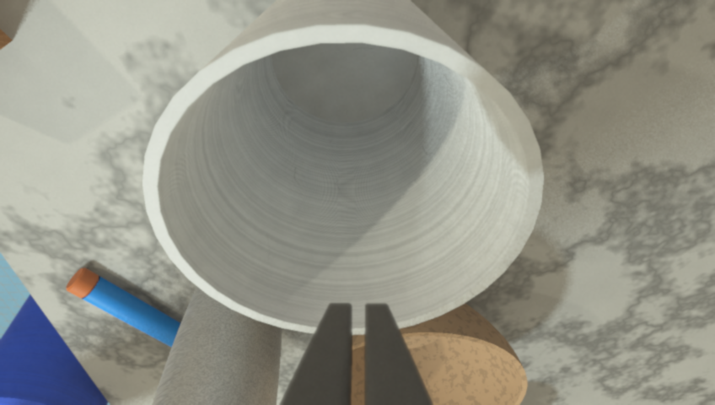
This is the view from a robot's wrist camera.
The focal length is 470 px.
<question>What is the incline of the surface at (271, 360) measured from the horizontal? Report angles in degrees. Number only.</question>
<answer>88</answer>
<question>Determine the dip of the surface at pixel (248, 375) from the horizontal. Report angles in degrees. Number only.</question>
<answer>89</answer>
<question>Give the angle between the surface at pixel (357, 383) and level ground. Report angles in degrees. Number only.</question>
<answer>59</answer>
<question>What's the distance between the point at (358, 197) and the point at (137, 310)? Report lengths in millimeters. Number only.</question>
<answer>167</answer>
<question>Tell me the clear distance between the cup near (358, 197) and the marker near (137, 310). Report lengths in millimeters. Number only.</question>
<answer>146</answer>
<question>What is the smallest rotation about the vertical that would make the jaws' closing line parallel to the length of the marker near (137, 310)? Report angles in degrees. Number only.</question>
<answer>52</answer>
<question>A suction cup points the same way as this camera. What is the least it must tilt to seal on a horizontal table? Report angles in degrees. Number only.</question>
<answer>40</answer>
